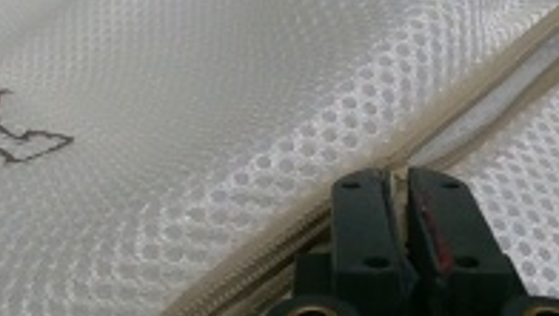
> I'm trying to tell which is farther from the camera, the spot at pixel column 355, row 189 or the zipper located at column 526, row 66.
zipper located at column 526, row 66
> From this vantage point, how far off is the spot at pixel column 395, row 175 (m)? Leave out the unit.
0.118
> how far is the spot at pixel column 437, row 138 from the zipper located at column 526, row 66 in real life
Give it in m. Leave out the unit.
0.036
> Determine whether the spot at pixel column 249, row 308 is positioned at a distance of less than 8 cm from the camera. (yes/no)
No.
